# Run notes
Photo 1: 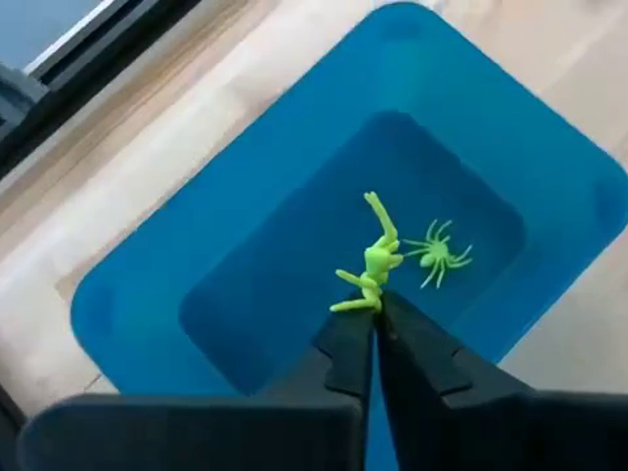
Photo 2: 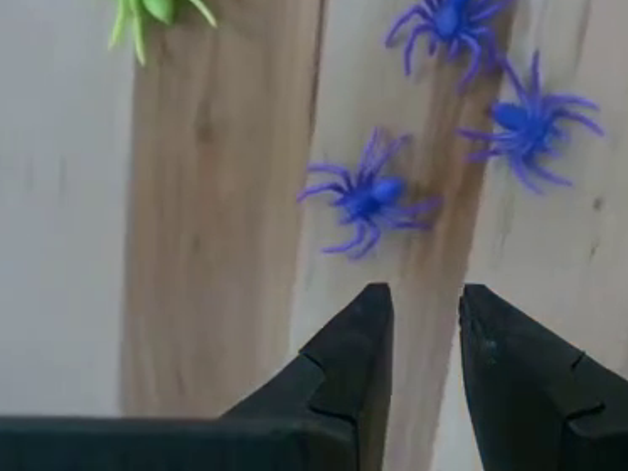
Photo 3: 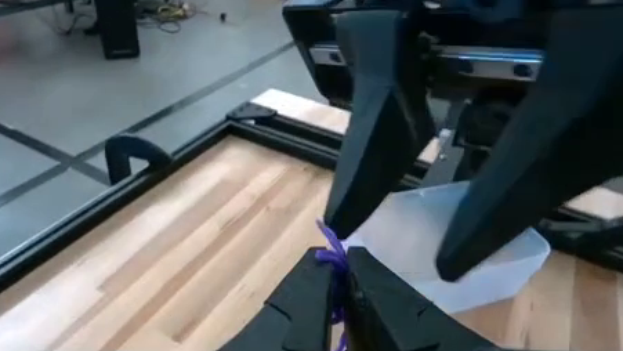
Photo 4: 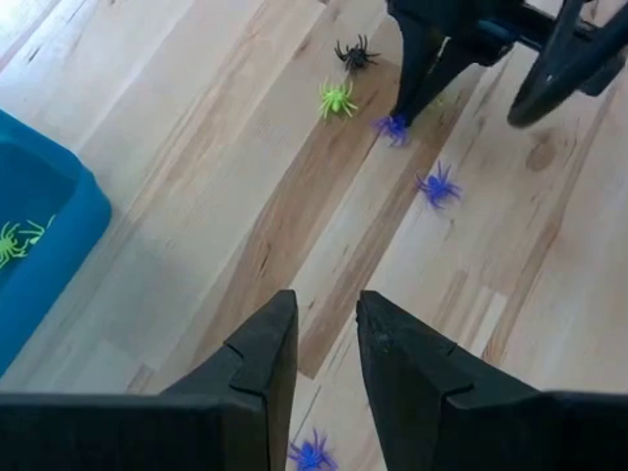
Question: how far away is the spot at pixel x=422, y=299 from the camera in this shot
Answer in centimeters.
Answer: 29.0 centimetres

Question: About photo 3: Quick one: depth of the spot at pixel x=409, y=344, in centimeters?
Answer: 6.2 centimetres

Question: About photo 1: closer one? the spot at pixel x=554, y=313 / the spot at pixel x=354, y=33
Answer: The spot at pixel x=354, y=33

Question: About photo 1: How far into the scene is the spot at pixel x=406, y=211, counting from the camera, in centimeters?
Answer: 22.0 centimetres

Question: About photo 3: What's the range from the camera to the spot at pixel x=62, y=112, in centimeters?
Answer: 256.9 centimetres

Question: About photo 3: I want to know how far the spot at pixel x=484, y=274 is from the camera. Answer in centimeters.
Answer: 42.0 centimetres

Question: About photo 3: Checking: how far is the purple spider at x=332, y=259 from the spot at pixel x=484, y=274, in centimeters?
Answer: 36.6 centimetres

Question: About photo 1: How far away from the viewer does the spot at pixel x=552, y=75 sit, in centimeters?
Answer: 22.7 centimetres

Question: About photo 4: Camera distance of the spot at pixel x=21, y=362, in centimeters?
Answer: 26.3 centimetres

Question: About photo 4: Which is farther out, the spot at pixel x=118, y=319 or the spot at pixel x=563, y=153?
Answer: The spot at pixel x=563, y=153

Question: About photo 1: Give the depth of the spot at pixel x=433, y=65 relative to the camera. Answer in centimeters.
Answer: 18.5 centimetres

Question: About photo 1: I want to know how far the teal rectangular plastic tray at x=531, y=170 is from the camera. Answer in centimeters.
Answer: 18.3 centimetres

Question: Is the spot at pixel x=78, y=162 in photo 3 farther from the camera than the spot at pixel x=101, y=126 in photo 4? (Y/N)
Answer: Y

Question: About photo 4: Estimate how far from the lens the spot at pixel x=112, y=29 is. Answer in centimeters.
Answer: 31.8 centimetres

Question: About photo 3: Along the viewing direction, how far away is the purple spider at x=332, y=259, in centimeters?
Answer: 9.7 centimetres

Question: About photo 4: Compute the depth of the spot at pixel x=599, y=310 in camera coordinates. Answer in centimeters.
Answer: 29.7 centimetres

